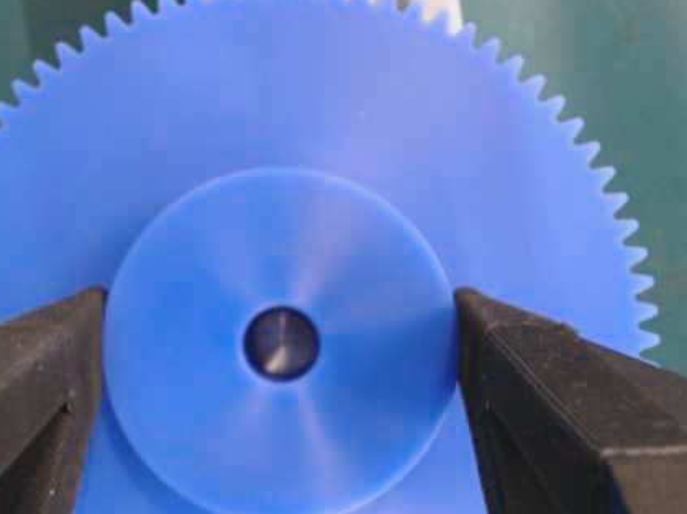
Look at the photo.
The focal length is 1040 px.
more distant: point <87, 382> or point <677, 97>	Point <677, 97>.
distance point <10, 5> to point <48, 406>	5.5 inches.
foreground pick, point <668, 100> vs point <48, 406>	Point <48, 406>.
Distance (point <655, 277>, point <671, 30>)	2.1 inches.
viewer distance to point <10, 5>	9.5 inches.
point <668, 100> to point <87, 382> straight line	5.7 inches.
